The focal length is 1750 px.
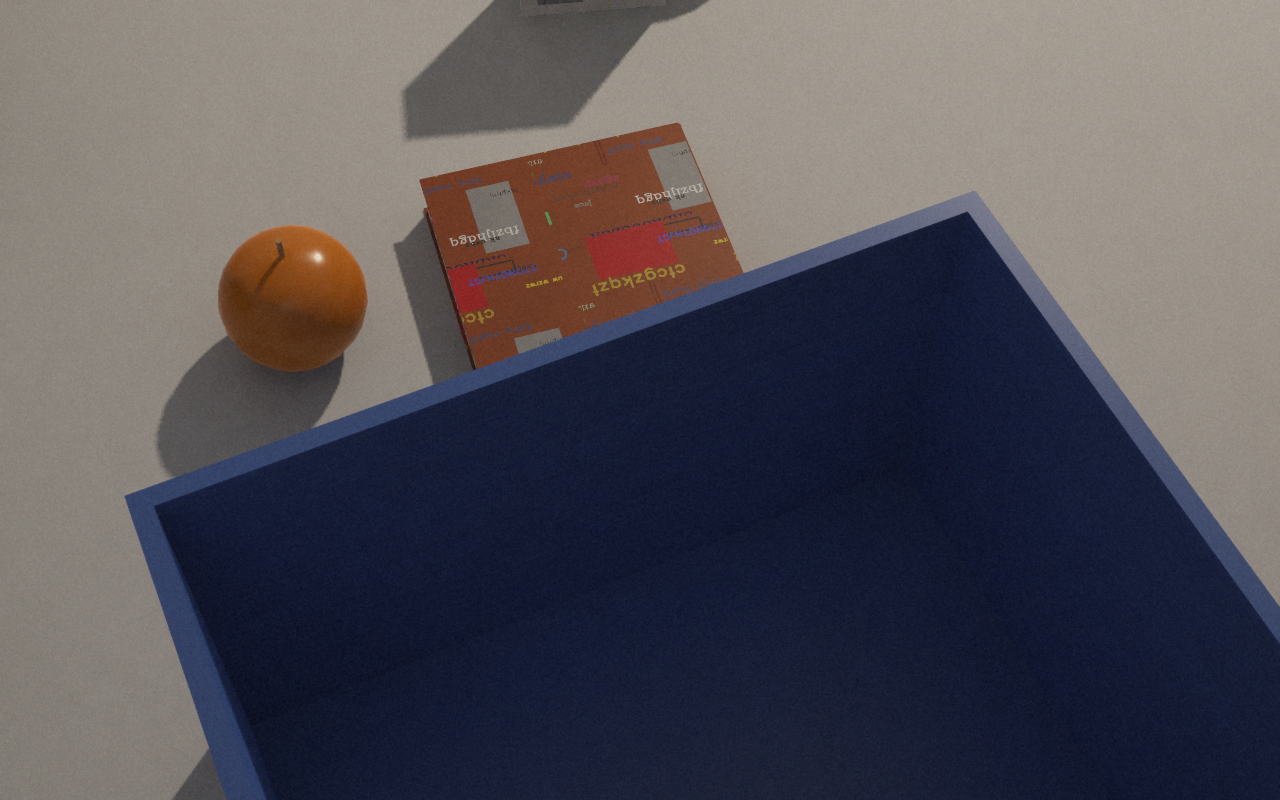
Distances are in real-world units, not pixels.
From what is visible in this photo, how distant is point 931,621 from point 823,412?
0.327 feet

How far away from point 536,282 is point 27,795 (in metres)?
0.294

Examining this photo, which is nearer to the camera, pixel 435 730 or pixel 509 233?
pixel 435 730

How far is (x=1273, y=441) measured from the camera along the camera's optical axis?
749mm

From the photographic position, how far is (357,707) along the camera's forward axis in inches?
26.53

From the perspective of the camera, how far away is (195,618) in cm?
53.0

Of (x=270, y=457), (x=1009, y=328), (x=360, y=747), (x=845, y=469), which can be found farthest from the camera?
(x=845, y=469)

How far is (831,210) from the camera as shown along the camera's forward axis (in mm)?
819

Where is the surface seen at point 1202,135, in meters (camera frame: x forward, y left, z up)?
(0.847, -0.273, 0.128)

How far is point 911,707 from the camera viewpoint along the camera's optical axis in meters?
0.676

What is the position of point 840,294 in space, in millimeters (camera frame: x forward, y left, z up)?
(605, -69, 37)

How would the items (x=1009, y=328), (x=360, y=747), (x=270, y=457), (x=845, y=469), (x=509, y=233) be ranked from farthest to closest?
(x=509, y=233)
(x=845, y=469)
(x=360, y=747)
(x=1009, y=328)
(x=270, y=457)

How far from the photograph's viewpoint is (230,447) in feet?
2.437

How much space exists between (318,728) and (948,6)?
488 millimetres

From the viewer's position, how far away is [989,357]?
622 mm

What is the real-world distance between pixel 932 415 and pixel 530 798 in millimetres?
215

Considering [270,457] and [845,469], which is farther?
[845,469]

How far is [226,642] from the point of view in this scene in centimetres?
61.2

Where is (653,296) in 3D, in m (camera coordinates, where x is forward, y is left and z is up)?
(0.763, -0.006, 0.045)

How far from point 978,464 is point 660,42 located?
32.0cm

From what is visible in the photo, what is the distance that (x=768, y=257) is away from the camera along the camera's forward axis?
0.803m

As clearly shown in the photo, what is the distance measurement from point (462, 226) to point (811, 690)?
0.262 metres
